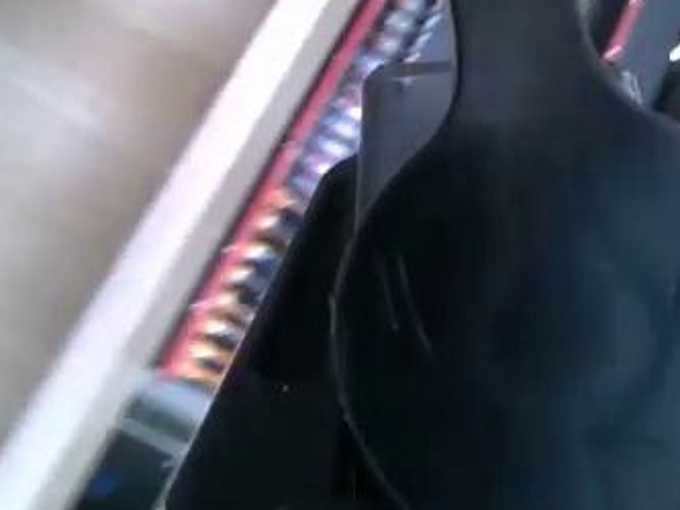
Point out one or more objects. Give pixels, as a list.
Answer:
- package (246, 272)

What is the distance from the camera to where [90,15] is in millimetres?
516

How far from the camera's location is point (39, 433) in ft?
1.13

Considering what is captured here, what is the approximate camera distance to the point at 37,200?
1.658 ft

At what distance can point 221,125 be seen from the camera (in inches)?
14.46

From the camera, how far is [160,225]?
1.181 ft

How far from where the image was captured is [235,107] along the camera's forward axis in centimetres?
36.8
